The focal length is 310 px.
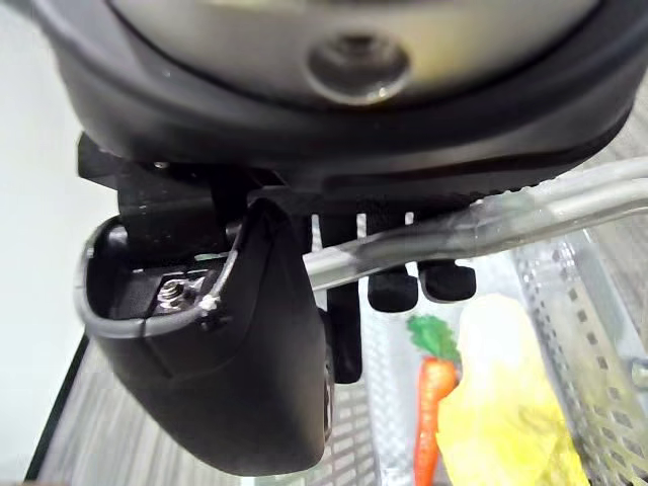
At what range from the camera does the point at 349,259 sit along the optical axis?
112 mm

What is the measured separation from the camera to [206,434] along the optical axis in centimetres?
6.1

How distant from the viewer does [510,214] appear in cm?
10.3

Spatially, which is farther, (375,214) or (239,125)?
(375,214)

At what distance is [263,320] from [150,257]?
0.03 meters

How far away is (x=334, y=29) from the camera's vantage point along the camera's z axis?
1.55 inches

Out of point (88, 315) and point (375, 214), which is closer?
point (88, 315)

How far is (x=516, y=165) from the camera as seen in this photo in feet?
0.20

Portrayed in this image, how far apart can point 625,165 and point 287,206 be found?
0.12 m

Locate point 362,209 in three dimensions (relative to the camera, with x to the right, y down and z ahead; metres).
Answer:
(0.009, -0.011, 0.088)

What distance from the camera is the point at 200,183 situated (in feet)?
0.18

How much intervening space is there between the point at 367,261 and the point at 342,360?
4.6 centimetres

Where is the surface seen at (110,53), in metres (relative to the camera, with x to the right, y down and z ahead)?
(-0.030, -0.026, 0.041)

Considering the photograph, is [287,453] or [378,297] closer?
[287,453]

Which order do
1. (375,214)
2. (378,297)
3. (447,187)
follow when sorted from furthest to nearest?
1. (378,297)
2. (375,214)
3. (447,187)

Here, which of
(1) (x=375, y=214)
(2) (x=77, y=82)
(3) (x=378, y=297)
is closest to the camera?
(2) (x=77, y=82)

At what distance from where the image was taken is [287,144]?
5.1cm

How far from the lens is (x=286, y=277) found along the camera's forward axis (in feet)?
0.21

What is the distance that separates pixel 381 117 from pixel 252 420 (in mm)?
62

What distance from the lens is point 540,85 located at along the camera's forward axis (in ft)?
0.15

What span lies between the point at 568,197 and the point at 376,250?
0.07 meters

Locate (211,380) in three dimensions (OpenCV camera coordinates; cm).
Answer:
(-2.0, 2.2, 5.2)

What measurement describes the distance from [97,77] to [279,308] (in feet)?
0.15
